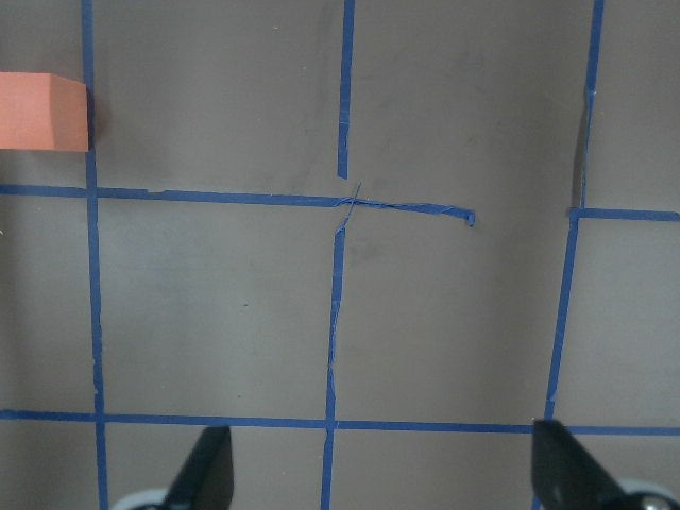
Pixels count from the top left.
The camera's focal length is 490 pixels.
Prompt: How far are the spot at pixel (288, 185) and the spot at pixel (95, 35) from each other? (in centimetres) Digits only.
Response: 22.6

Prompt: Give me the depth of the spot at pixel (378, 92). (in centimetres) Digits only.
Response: 47.3

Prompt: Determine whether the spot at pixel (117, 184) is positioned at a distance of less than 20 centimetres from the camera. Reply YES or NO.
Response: NO

